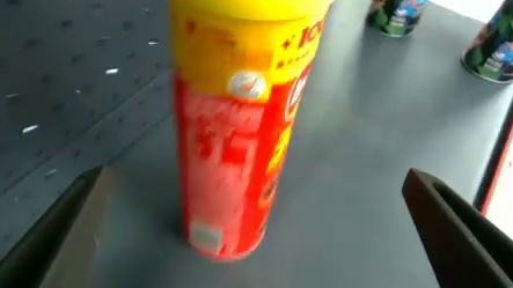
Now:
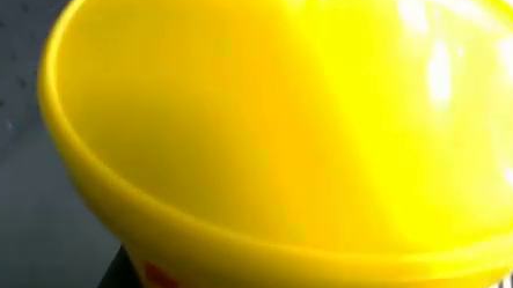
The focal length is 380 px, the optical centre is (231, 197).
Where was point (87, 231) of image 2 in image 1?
hidden
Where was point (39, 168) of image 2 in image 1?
hidden
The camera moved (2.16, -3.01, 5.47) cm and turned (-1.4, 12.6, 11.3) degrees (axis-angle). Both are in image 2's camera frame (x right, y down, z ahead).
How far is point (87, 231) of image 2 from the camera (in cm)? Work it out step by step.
In image 1: hidden, so can't triangulate
Depth by eye ≈ 27.5 cm
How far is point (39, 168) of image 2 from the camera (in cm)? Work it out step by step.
In image 1: hidden, so can't triangulate
Depth by eye ≈ 30.4 cm
